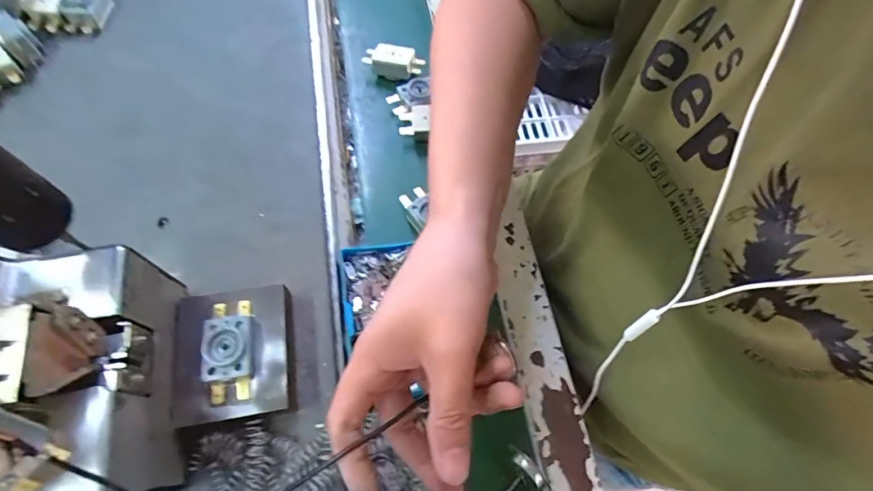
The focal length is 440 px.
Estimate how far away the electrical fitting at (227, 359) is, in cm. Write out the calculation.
Edges: (223, 302), (223, 405)
Physical size ~ 6.3 cm
Size in pixels = 405 - 302 = 103 px
Distance from the camera = focal length * physical size / size in pixels = 440 * 6.3 / 103 = 26.9 cm
